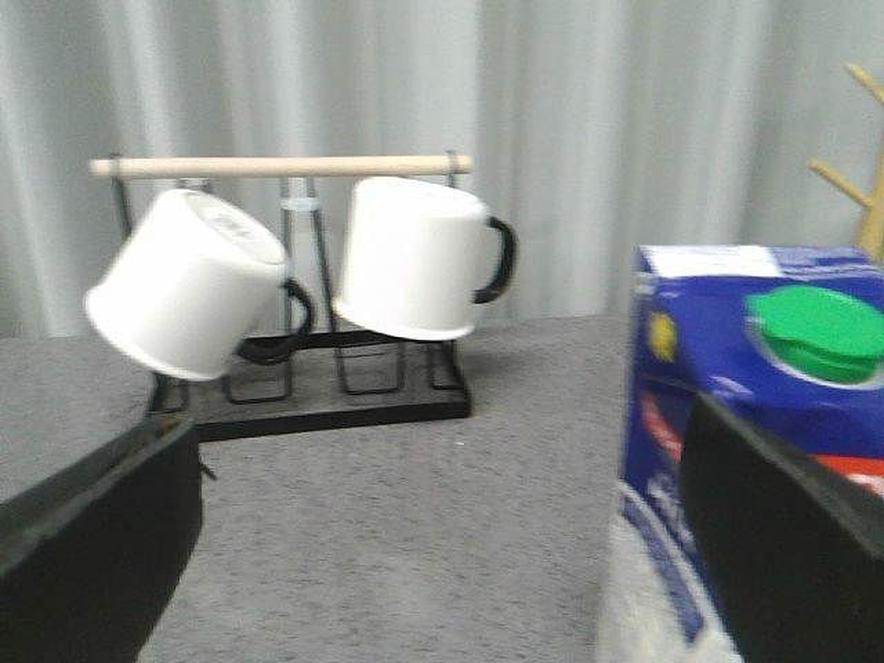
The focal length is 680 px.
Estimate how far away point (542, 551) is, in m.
0.38
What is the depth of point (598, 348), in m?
0.61
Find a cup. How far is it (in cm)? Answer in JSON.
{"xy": [412, 252], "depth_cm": 40.6}
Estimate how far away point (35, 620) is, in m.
0.06
